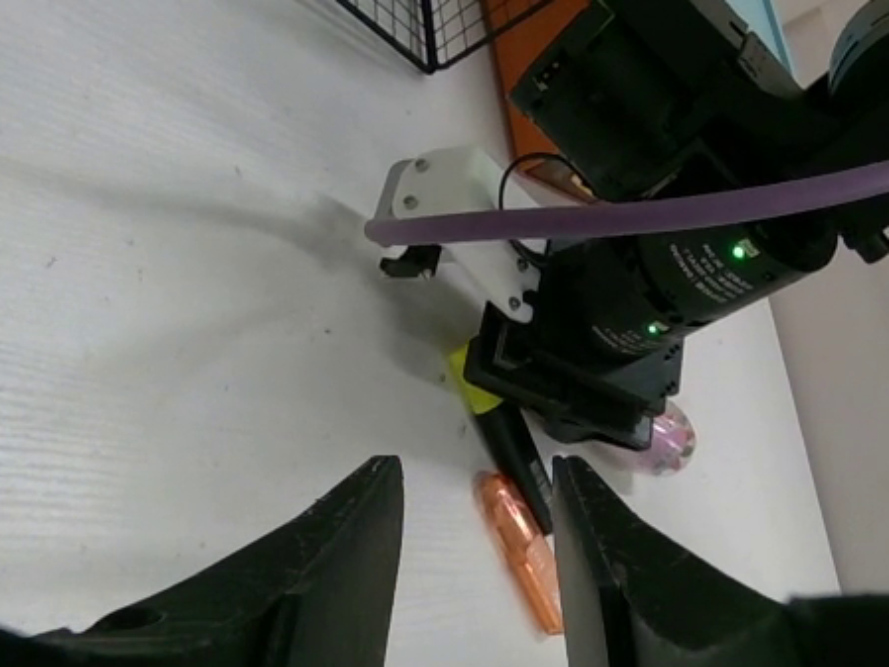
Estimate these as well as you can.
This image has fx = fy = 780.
Does the pink tube located at (846, 187) lie on the left-hand or right-hand side of the gripper?

Right.

what's the forward distance to the orange pen located at (507, 515) from the fingertips along the gripper's axis

105 millimetres.

Find the left/right offset of the orange pen located at (507, 515) relative to the tips of the gripper.

9 millimetres right.

In the direction the fingers point, how far is the pink tube located at (846, 187) ahead of the jaws?

97 millimetres.

